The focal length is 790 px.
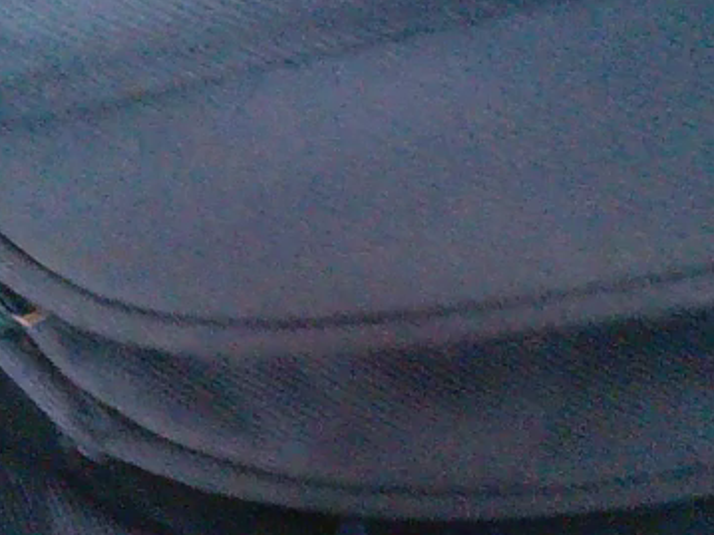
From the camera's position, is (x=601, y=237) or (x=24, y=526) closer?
(x=601, y=237)

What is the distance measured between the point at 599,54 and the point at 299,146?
3.0cm

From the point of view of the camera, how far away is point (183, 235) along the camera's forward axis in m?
0.083

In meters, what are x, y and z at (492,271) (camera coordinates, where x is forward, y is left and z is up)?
(0.081, -0.014, -0.001)

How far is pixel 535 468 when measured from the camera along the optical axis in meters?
0.093

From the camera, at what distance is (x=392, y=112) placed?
78 mm

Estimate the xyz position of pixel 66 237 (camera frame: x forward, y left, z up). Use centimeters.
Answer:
(8.5, 3.2, 0.3)

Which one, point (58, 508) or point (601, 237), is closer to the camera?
point (601, 237)

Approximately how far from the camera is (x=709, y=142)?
0.255 ft

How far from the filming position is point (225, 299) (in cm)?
8.5

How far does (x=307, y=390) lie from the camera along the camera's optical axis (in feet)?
0.304

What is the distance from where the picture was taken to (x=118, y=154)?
0.081 metres

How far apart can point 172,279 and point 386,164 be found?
0.026 m

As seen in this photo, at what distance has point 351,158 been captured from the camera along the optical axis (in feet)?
0.260

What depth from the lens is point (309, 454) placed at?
0.095 m

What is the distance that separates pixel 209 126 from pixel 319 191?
13 millimetres

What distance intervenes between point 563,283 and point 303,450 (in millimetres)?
37

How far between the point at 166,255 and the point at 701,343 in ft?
0.208

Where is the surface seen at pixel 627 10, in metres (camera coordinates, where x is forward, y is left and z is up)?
(0.074, -0.024, 0.023)
